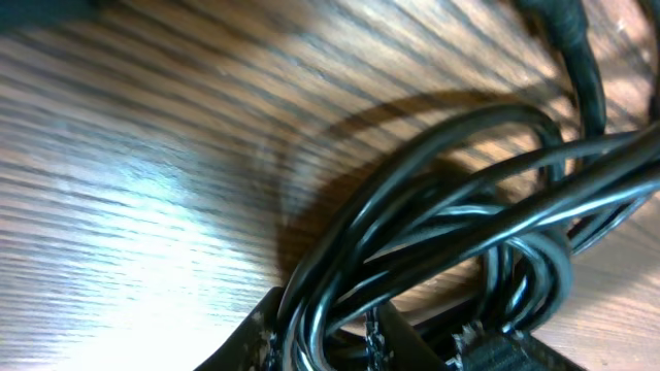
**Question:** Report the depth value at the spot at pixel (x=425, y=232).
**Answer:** Maybe 8.6 centimeters.

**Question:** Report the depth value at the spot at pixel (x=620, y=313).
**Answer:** Maybe 17.8 centimeters.

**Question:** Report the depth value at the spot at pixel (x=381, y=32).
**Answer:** Maybe 6.0 centimeters.

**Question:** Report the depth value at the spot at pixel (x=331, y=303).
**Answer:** Maybe 8.7 centimeters.

